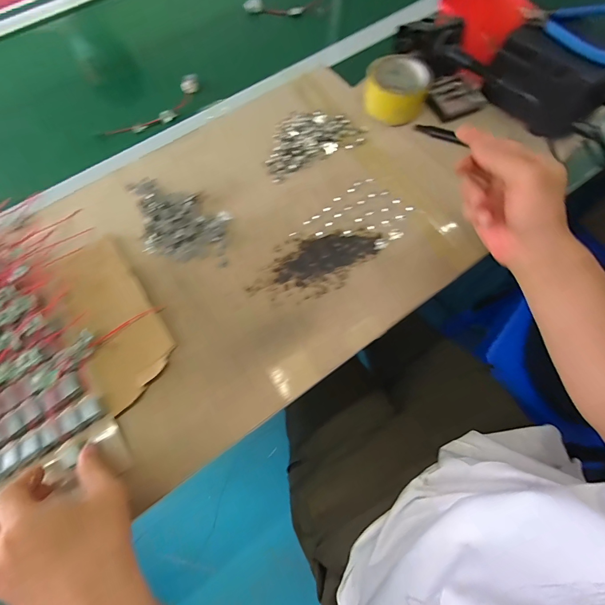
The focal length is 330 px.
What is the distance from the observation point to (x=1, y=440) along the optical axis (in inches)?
12.68

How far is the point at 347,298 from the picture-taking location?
394 millimetres

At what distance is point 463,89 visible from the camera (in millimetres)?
491

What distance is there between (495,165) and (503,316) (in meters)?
0.37

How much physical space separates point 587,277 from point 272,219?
1.127 feet

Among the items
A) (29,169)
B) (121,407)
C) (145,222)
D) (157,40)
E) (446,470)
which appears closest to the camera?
(121,407)

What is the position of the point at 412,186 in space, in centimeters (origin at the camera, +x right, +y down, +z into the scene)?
(15.0, -15.9, 45.0)

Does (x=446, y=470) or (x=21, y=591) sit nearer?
(x=21, y=591)

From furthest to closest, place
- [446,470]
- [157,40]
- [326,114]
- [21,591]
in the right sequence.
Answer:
[157,40] > [326,114] > [446,470] > [21,591]

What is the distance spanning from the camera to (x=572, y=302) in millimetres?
325

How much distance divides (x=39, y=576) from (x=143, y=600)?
7.9cm

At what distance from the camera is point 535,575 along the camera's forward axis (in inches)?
9.65

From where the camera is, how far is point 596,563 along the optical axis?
0.734 ft

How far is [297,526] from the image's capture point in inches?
20.20

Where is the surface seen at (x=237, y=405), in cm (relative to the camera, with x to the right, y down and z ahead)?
(-6.9, 11.0, 35.0)

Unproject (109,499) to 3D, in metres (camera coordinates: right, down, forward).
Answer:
(-0.164, 0.167, 0.279)

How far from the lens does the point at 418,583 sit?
31.6 cm

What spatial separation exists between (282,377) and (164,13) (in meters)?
1.25

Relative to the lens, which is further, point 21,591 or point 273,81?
point 273,81

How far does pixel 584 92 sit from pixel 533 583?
1.734 feet

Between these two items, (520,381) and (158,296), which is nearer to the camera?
(158,296)

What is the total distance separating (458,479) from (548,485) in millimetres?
86

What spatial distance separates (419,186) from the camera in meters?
0.45
